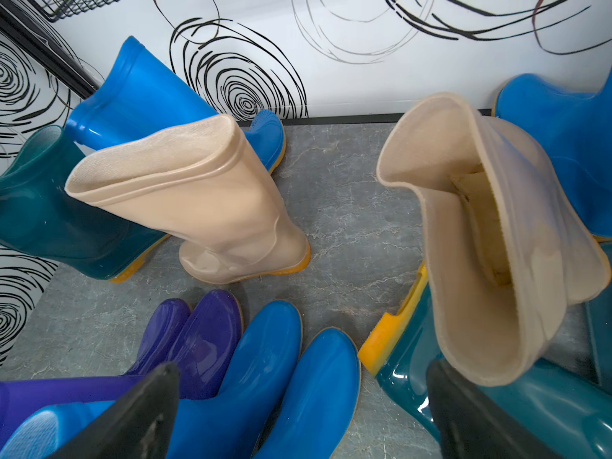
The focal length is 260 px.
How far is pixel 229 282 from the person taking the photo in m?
0.430

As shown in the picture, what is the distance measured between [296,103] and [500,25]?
0.349 metres

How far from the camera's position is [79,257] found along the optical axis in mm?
382

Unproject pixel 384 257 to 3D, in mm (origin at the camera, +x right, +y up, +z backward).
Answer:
(116, -38, -381)

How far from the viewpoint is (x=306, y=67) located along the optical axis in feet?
1.559

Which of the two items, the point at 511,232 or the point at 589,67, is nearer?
the point at 511,232

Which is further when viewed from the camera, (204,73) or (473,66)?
(204,73)

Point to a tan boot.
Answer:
(491, 238)

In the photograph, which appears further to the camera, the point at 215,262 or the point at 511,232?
the point at 215,262

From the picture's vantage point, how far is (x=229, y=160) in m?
0.187

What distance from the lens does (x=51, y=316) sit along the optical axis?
54.4 cm

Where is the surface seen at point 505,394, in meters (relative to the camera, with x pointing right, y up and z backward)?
(0.197, -0.152, -0.256)

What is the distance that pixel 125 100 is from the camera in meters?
0.313

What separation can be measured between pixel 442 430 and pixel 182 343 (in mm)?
372

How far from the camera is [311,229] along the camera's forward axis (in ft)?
1.432

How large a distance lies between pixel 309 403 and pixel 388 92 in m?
0.473

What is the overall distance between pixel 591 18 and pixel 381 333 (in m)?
0.436

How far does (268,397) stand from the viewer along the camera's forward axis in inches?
12.22
